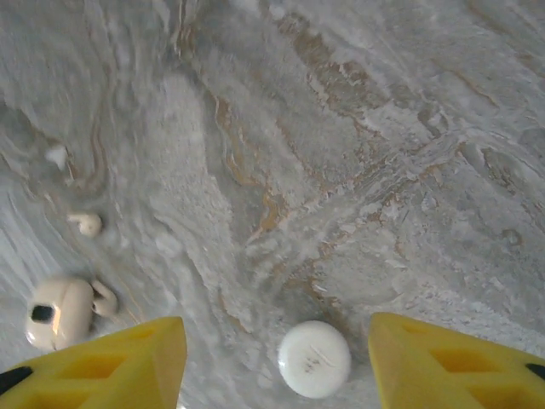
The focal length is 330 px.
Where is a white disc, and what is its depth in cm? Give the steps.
Pixel: (315, 358)
Opposite edges: (287, 332), (341, 386)
Apparent size = sqrt((341 - 287)**2 + (386 - 332)**2) = 76 px
Actual size ~ 4.8 cm
Depth = focal length * actual size / apparent size = 330 * 4.8 / 76 = 20.8 cm
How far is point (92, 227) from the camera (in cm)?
26.6
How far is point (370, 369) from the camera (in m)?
0.235
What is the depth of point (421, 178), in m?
0.256
